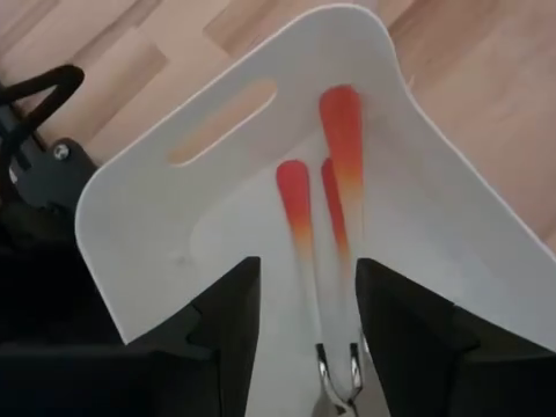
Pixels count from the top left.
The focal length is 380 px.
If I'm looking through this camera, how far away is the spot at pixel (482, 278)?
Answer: About 175 mm from the camera.
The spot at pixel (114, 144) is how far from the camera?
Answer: 243 mm from the camera.
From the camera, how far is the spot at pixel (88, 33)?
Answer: The spot at pixel (88, 33) sits about 266 mm away.
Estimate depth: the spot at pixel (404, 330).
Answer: It's 74 mm away.
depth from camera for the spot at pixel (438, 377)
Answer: Roughly 62 mm.
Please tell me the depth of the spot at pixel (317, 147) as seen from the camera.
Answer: Close to 207 mm.
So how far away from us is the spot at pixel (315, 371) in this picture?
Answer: Its depth is about 190 mm.
